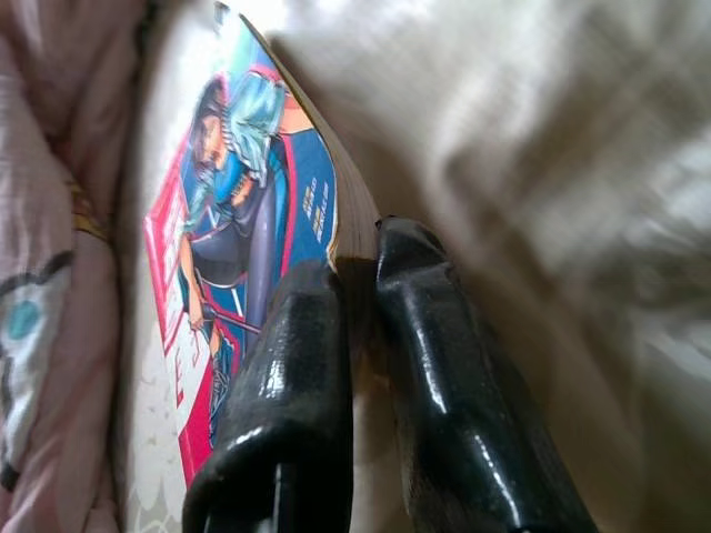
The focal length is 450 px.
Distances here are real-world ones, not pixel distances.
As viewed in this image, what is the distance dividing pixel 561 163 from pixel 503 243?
25 mm

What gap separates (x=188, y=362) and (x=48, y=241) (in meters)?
0.195

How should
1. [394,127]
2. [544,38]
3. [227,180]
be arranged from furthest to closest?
[227,180]
[394,127]
[544,38]

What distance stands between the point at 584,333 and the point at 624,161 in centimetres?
4.1

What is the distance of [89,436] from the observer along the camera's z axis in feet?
0.919

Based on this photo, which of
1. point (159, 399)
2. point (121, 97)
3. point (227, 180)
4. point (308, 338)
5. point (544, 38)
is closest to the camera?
point (308, 338)

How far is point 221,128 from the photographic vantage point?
0.677 feet

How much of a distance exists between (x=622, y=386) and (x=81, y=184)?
1.392 feet

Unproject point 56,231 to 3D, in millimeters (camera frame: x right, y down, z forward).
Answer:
(-219, -22, 326)

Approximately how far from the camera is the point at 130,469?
276 mm

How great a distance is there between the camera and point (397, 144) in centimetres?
16.3

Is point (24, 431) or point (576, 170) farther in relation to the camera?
point (24, 431)

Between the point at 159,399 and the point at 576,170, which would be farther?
the point at 159,399

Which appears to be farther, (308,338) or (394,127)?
(394,127)

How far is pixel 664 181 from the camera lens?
3.79 inches

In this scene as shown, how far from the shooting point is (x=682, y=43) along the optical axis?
0.323 feet

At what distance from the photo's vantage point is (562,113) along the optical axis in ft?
0.375

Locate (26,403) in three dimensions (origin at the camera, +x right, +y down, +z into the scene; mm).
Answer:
(-202, 88, 273)

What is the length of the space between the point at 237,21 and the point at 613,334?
0.208 metres

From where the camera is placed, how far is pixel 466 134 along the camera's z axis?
0.140 metres

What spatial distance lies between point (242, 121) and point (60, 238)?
22.1cm

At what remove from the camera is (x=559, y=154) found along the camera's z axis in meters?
0.113

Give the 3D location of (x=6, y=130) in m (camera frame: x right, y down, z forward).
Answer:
(-0.276, -0.104, 0.353)
